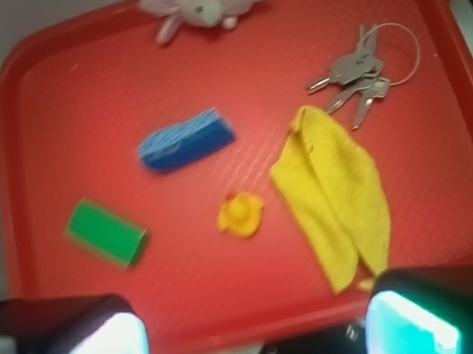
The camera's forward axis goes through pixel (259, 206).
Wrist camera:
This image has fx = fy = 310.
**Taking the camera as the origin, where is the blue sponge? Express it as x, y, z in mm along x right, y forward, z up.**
(-60, 230, 46)

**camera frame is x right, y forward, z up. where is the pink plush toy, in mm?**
(-43, 241, 166)

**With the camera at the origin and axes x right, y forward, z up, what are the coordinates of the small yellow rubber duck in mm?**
(-14, 229, -7)

